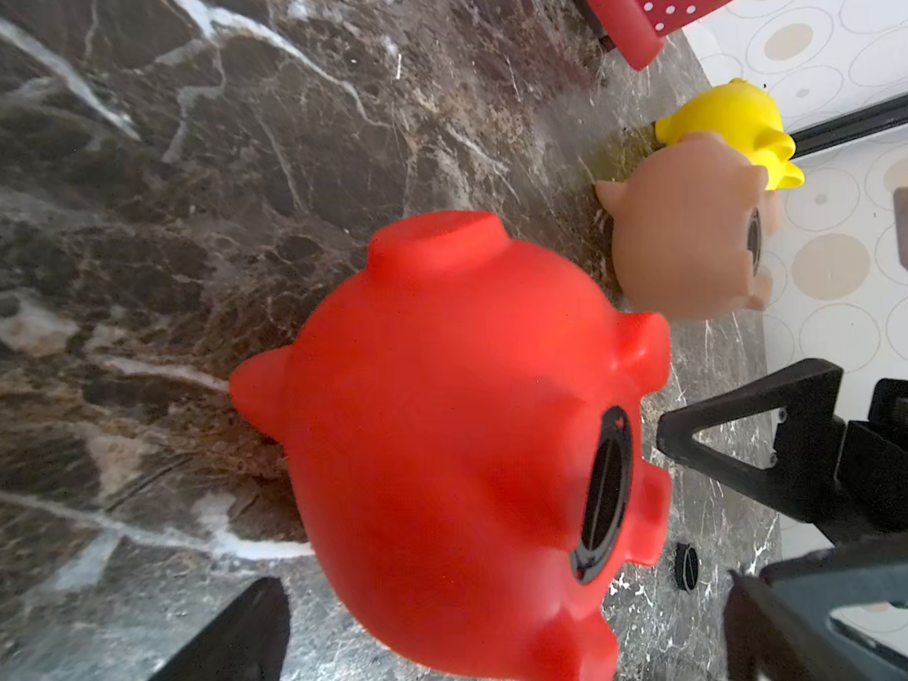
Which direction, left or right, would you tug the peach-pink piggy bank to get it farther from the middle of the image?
right
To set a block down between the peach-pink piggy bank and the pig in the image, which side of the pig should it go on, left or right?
right
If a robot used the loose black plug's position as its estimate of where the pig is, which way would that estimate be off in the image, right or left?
right
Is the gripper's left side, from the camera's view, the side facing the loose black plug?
no
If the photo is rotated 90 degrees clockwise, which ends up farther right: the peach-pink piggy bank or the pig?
the peach-pink piggy bank
